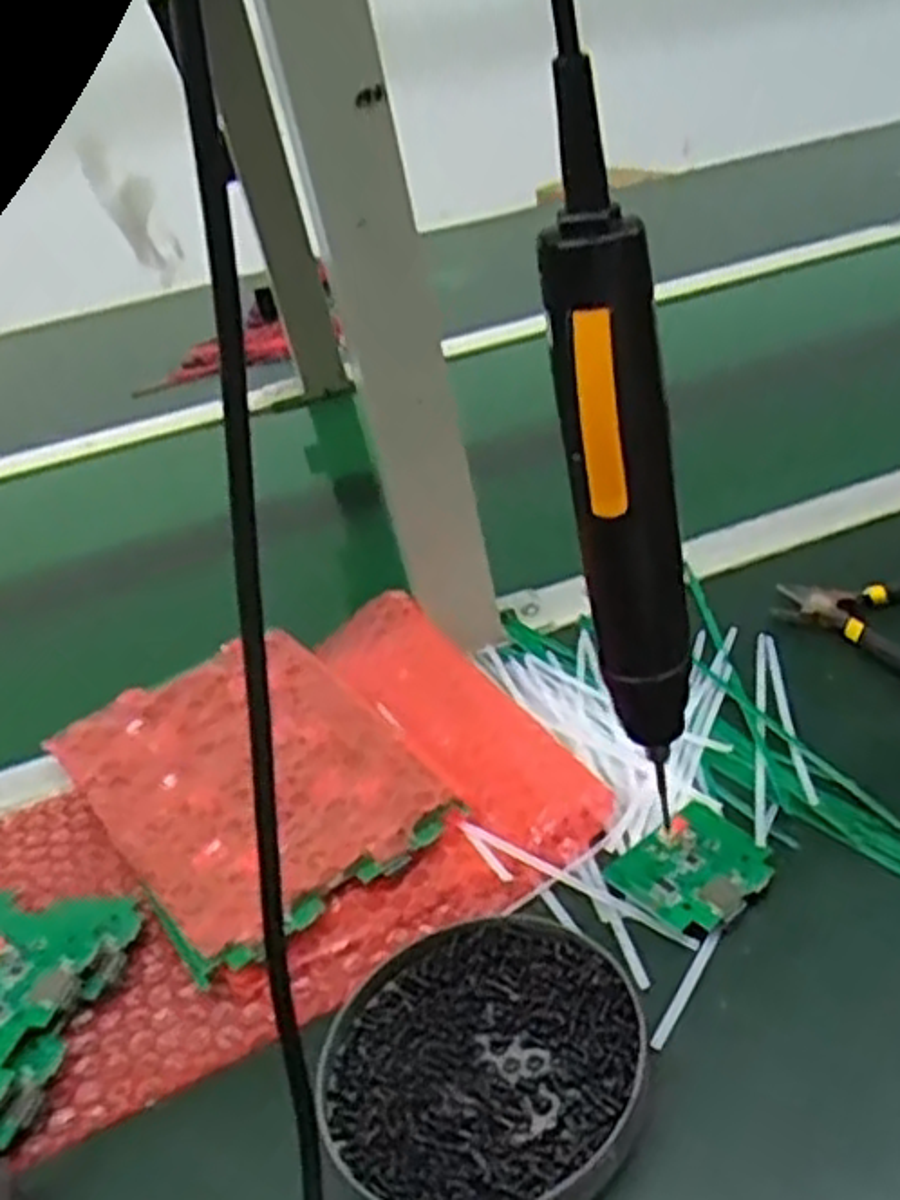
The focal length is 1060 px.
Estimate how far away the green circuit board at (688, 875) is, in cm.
44.7
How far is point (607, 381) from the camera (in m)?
0.313
